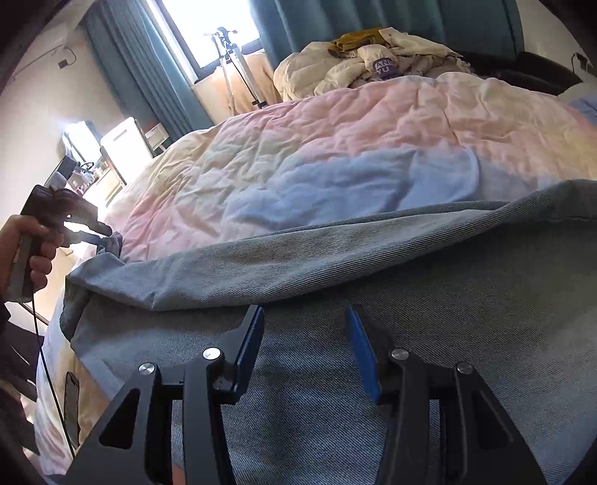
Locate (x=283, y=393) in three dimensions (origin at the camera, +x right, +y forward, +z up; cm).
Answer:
(-1.1, 11.1, -8.1)

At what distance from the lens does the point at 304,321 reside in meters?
0.139

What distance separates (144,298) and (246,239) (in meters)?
0.122

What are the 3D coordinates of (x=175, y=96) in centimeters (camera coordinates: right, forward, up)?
(-93.9, 119.0, 112.5)

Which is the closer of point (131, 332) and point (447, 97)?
point (131, 332)

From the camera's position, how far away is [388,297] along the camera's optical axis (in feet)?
0.431

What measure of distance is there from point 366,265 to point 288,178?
0.614 feet

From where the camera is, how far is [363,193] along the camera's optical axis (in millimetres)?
213

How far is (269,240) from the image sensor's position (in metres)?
0.180

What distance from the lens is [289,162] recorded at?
1.002 feet

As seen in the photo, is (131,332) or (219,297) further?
(131,332)

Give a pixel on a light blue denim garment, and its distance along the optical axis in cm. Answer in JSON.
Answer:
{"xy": [336, 336], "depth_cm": 12.7}

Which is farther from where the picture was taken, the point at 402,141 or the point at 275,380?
the point at 402,141

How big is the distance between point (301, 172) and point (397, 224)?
0.541ft

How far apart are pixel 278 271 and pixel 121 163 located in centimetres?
134.5

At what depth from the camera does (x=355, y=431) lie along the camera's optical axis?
3.38 inches

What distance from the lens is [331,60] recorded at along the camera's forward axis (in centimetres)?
78.4

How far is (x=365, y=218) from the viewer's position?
169 mm

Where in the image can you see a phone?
(72, 403)
